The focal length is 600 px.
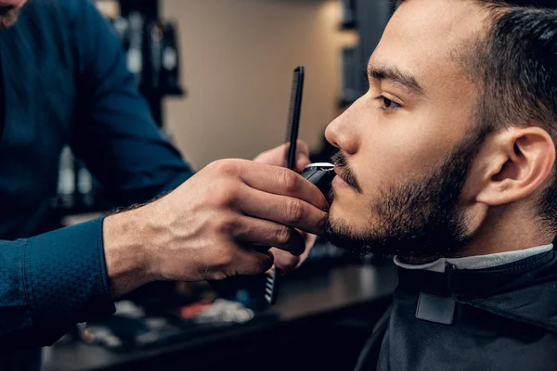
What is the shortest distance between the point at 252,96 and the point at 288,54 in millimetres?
421

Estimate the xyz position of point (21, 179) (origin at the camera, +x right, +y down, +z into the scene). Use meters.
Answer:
(-0.64, -0.02, 1.50)

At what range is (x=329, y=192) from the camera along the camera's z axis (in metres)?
1.20

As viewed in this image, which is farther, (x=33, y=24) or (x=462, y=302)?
(x=33, y=24)

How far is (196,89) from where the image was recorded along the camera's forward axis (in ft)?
12.2

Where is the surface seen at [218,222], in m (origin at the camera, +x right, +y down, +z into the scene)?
(-0.10, 0.06, 1.03)

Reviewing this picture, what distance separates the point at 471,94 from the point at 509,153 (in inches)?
5.2

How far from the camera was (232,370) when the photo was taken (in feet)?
8.38

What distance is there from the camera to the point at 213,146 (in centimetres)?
381

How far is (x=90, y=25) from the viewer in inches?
69.1

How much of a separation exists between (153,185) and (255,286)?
131 centimetres

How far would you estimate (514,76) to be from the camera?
111 centimetres

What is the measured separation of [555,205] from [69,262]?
95 cm

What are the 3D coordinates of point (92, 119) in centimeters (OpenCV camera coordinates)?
(-54, -19, 172)

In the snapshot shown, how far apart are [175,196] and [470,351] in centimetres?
62

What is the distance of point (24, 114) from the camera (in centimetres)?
152

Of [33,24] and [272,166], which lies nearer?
[272,166]

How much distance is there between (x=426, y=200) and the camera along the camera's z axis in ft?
3.81

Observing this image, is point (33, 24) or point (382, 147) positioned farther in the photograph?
point (33, 24)

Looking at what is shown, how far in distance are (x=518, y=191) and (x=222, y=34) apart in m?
2.97

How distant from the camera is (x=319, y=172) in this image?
1188 millimetres
